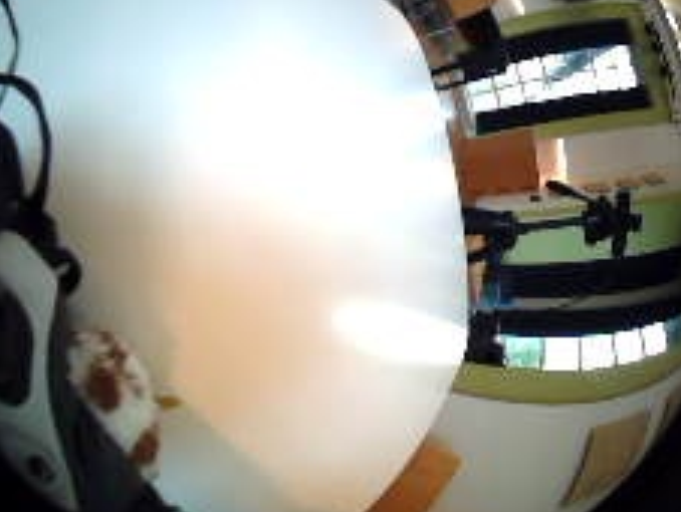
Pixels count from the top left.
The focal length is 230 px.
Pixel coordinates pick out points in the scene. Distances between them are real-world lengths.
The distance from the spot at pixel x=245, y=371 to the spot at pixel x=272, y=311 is 1.1 in.
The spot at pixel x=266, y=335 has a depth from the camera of 3.6 in.
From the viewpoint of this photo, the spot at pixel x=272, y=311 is 3.7 in away.
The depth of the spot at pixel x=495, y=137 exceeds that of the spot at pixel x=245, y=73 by 67.4 in.
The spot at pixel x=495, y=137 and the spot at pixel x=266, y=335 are 101.6 in apart.
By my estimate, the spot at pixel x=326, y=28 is 4.0 in from the camera.
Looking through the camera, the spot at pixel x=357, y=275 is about 5.3 in away.
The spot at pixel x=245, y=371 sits 3.3 in from the camera.
